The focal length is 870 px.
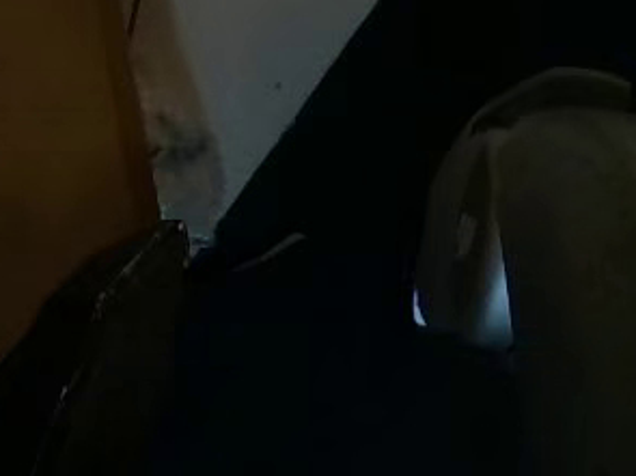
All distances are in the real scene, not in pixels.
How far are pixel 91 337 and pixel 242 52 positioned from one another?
48.0cm

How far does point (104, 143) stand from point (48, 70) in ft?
0.16

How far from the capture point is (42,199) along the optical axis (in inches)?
14.93

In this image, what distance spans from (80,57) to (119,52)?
0.03 m

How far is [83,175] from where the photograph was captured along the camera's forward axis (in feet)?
1.34

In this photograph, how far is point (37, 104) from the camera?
1.257ft

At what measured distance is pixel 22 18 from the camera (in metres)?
0.38

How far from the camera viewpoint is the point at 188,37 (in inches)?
21.02

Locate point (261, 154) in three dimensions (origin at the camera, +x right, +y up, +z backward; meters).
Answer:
(-0.035, 0.055, -0.558)

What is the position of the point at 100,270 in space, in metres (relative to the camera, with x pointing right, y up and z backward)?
(-0.023, -0.003, -0.094)

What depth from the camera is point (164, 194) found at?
549mm

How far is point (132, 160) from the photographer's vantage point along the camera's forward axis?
0.45m

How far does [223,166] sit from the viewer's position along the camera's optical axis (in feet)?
1.83

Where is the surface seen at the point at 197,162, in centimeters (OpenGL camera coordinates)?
(-7.5, 4.9, -55.1)

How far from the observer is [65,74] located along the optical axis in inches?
15.92
